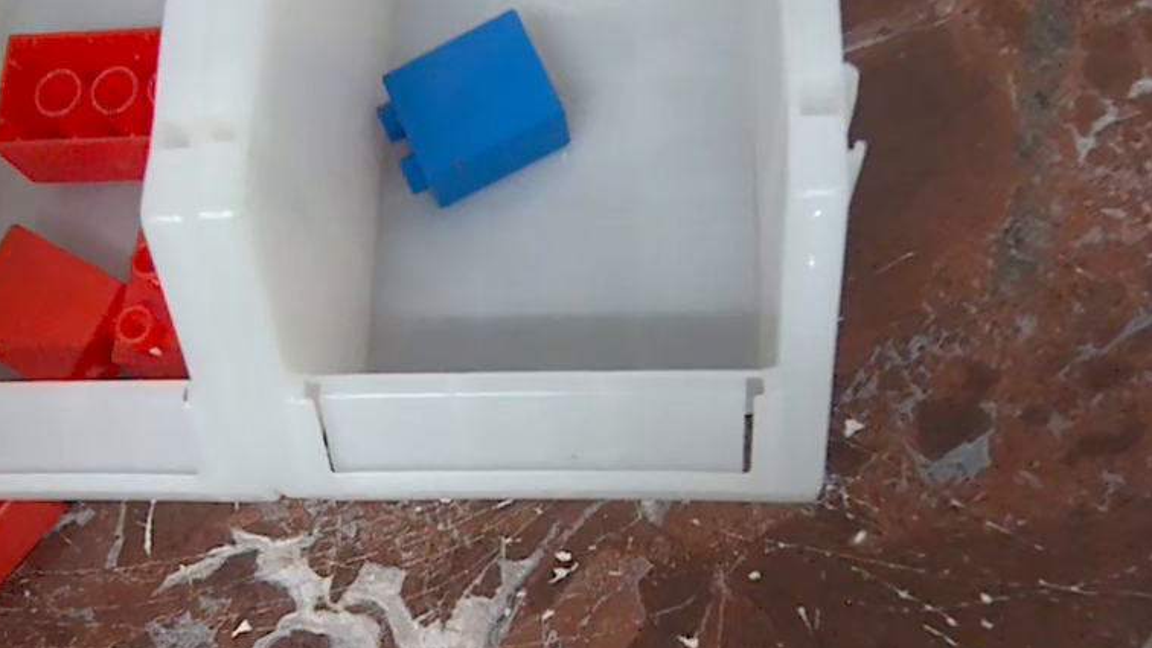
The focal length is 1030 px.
I want to know how far the blue lego at (479,115) is from the camera. (Unit: mm) A rough figure will do. Say it as you would aloud.
two hundred sixty-one millimetres
Can I get the width of the blue lego at (479,115) (mm)? A rough figure will do. Say it as you would aloud.
thirty-eight millimetres
